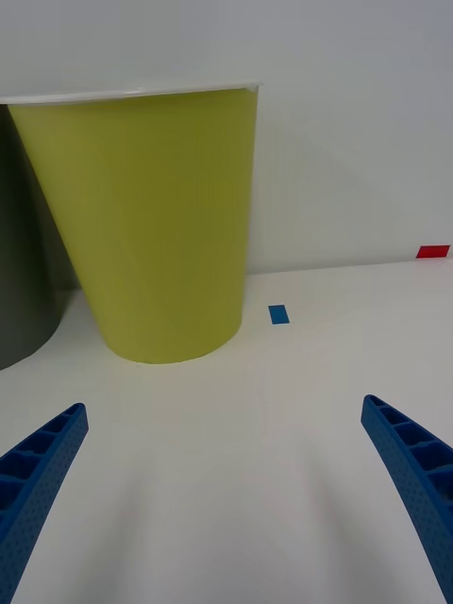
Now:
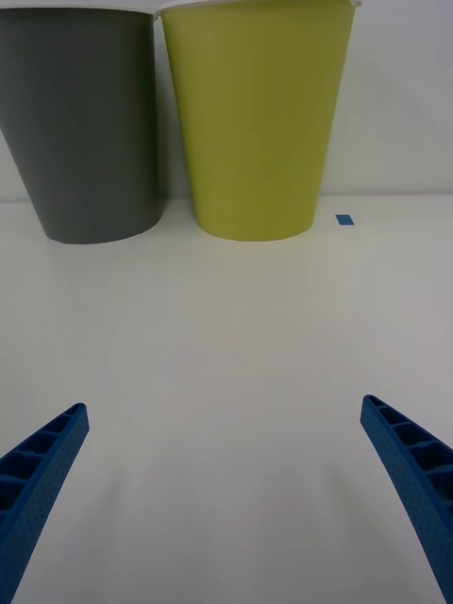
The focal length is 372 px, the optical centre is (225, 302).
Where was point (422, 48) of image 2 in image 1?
[347, 115]
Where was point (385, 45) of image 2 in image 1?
[306, 113]
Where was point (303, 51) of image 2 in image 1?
[190, 153]
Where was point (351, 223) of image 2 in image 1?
[286, 320]
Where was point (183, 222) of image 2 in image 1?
[86, 331]
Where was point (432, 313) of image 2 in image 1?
[384, 494]
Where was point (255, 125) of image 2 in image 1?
[142, 240]
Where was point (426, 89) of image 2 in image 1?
[357, 156]
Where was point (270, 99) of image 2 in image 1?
[156, 211]
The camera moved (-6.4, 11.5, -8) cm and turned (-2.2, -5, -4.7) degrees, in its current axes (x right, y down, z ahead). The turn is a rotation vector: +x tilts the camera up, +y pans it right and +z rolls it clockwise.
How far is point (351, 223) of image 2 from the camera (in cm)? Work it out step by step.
Match in image 1: (286, 320)
Lens distortion: small
Corrected for the turn = (286, 320) rotated by (2.2, 5, 4.7) degrees = (319, 312)
Shift in y = 312 - 223 = 89 px
Pixels from centre = 312 - 302 = 10 px
Depth = (focal length * move down - pixels from centre * move ahead) / shift = (372 * 11.5 - 10 * (-8)) / 89 = (4278 - (-80)) / 89 = 4358 / 89 = 49.0 cm
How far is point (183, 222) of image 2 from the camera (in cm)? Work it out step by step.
Match in image 1: (86, 331)
Lens distortion: small
Corrected for the turn = (86, 331) rotated by (2.2, 5, 4.7) degrees = (121, 306)
Shift in y = 306 - 222 = 84 px
Pixels from centre = 306 - 302 = 4 px
Depth = (focal length * move down - pixels from centre * move ahead) / shift = (372 * 11.5 - 4 * (-8)) / 84 = (4278 - (-32)) / 84 = 4310 / 84 = 51.3 cm
